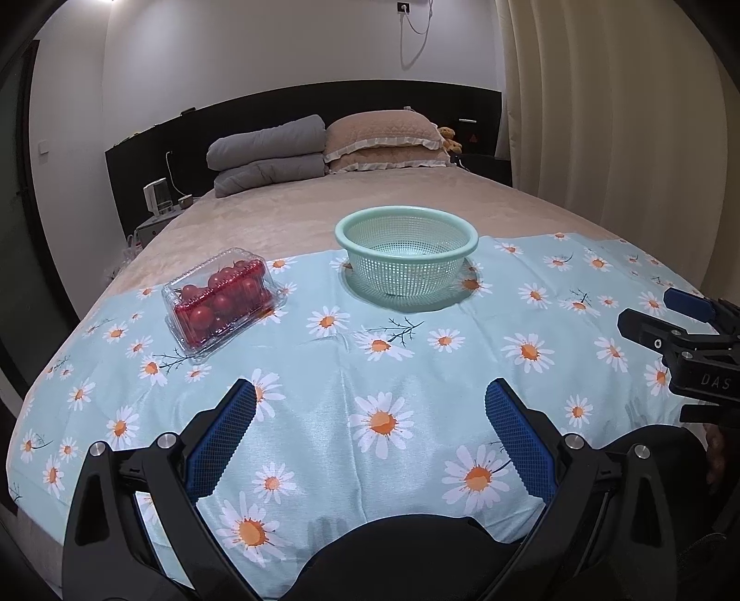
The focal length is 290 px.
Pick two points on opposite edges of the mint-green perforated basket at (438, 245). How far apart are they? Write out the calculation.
Actual span ≈ 16.1 cm
Edges: (347, 251), (472, 251)
Apparent span = 472 - 347 = 125 px
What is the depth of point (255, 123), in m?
1.469
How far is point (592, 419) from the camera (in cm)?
20.1
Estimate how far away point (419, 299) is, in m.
0.383
